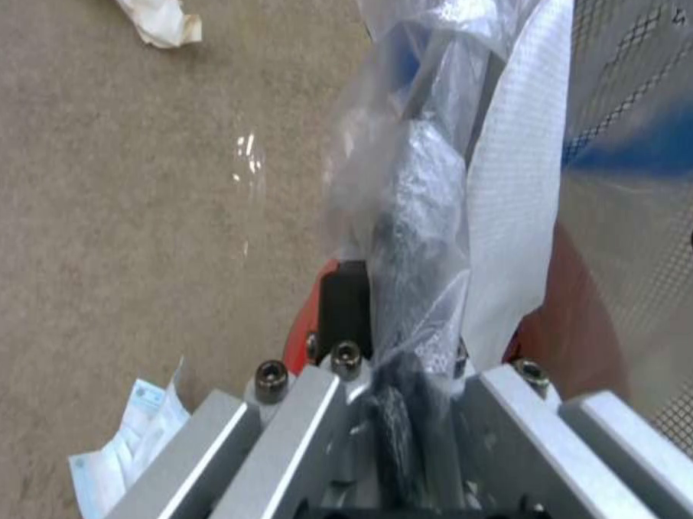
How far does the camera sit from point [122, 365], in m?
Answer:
0.379
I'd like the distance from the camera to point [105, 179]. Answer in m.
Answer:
0.441
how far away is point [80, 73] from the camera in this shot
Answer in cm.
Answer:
48.1
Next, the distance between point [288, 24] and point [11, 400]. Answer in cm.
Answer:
50.4
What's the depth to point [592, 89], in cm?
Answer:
18.0
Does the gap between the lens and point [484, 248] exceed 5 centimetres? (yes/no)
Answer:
Yes.
